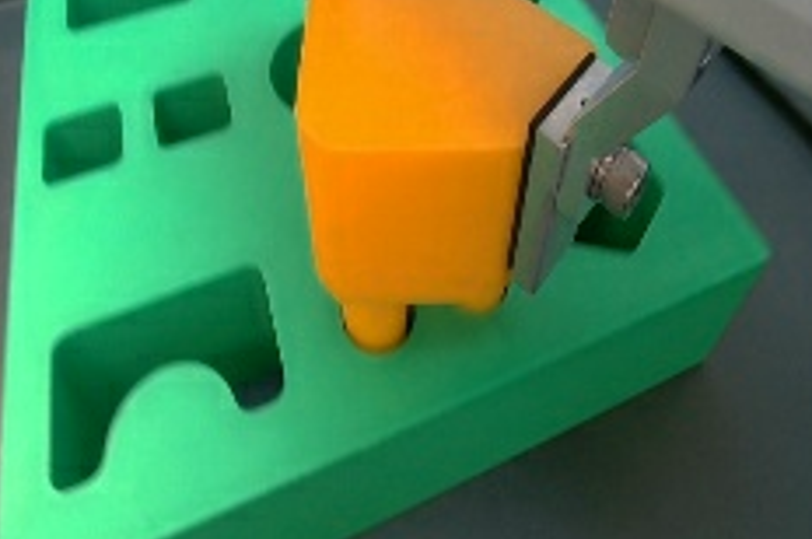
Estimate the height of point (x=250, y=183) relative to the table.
Around 4.9 cm.
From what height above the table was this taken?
Around 18.4 cm.
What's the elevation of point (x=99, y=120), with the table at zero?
Around 4.5 cm.
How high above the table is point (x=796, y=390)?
Around 0.0 cm.
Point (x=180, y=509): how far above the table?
Around 4.9 cm.
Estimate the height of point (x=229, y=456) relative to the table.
Around 4.9 cm.
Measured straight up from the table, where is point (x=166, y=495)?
Around 4.9 cm.
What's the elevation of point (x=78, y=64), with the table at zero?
Around 4.9 cm.
